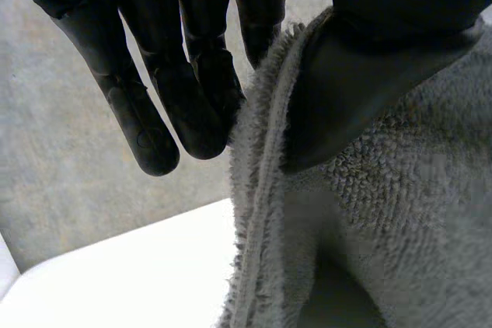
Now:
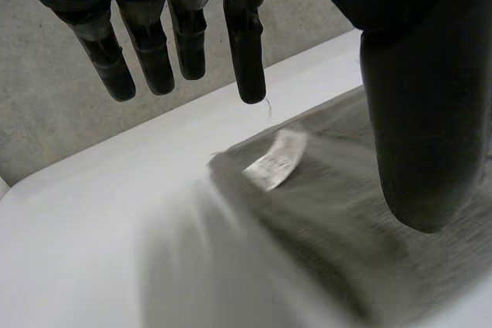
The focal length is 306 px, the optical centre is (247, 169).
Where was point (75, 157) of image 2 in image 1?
[88, 249]
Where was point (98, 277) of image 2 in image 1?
out of view
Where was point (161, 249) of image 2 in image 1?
out of view
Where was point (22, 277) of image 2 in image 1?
out of view
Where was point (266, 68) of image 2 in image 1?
hidden
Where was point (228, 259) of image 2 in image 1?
out of view
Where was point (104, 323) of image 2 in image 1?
out of view
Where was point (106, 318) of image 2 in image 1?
out of view
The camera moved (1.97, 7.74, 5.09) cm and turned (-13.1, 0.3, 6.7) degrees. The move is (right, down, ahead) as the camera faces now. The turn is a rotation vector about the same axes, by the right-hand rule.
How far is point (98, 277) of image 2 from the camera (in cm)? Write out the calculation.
Same point in image 1: out of view, so can't triangulate
Depth ≈ 28.9 cm
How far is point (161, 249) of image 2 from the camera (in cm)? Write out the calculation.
Same point in image 1: out of view, so can't triangulate
Depth ≈ 29.4 cm
